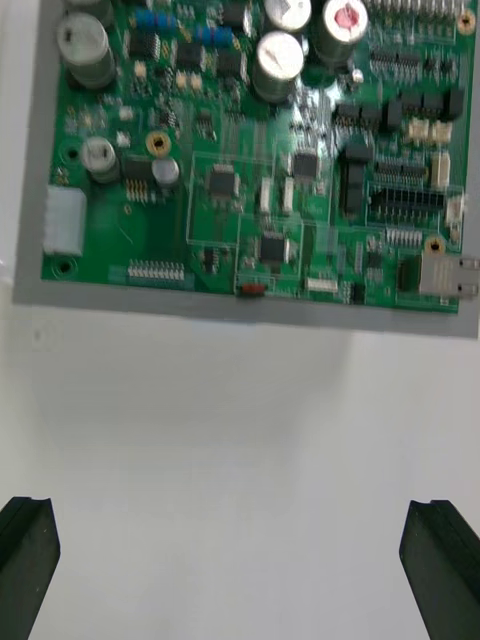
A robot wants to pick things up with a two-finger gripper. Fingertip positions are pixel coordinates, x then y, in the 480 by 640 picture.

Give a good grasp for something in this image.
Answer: [[95, 113], [159, 228]]

